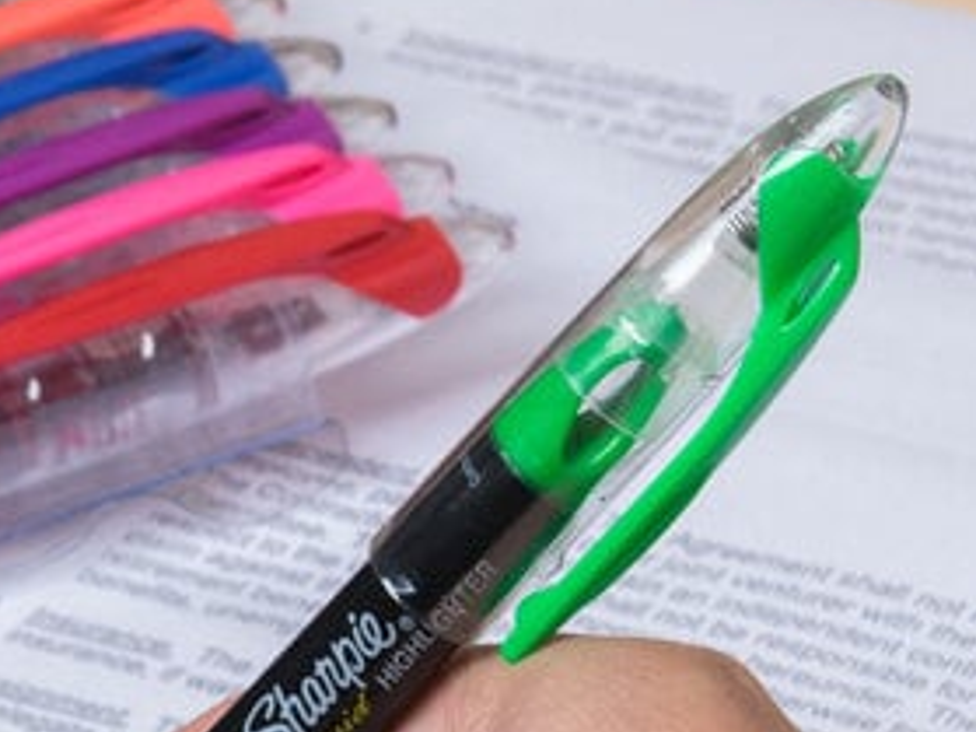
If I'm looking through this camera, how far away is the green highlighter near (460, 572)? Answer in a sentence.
From the viewpoint of this photo, the green highlighter near (460, 572) is 43.4 cm away.
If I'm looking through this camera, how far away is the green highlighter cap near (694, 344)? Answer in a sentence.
From the viewpoint of this photo, the green highlighter cap near (694, 344) is 42.9 cm away.
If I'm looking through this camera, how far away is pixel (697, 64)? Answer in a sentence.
From the viewpoint of this photo, pixel (697, 64) is 61.0 cm away.
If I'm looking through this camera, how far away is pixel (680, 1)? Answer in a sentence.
From the viewpoint of this photo, pixel (680, 1) is 62.4 cm away.
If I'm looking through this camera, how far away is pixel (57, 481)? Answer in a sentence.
From the viewpoint of this photo, pixel (57, 481) is 53.8 cm away.
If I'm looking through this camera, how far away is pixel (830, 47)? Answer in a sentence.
From the viewpoint of this photo, pixel (830, 47) is 61.2 cm away.
